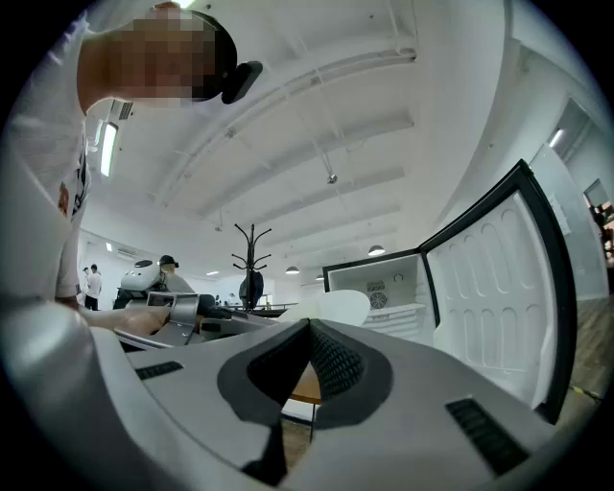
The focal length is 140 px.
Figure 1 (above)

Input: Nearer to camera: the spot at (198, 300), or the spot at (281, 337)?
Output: The spot at (281, 337).
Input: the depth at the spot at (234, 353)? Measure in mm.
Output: 53 millimetres.
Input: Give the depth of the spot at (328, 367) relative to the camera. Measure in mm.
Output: 74 millimetres.
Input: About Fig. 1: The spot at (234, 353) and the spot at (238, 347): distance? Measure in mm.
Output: 5 millimetres.
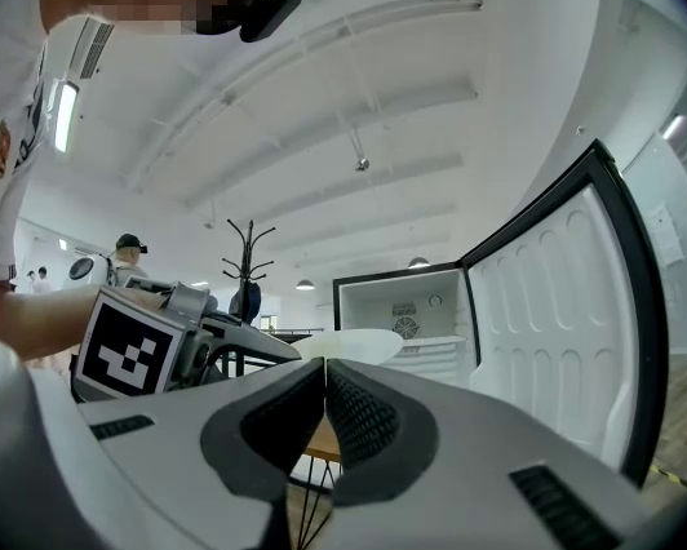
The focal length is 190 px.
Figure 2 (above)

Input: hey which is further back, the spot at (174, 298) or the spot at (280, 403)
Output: The spot at (174, 298).
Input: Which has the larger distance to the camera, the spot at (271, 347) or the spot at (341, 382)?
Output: The spot at (271, 347).
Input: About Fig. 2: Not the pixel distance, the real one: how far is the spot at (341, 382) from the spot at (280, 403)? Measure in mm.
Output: 32 millimetres.
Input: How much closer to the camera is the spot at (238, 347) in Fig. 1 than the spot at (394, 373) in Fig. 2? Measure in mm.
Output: 30 millimetres.
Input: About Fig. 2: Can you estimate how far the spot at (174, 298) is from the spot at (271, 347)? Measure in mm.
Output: 94 millimetres.
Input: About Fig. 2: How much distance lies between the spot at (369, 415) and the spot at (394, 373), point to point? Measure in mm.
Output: 24 millimetres.
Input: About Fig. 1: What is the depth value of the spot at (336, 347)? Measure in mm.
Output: 70 millimetres.
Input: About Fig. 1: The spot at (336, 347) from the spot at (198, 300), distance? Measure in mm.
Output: 139 millimetres.
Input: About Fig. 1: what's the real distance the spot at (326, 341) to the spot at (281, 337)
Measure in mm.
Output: 28 millimetres.
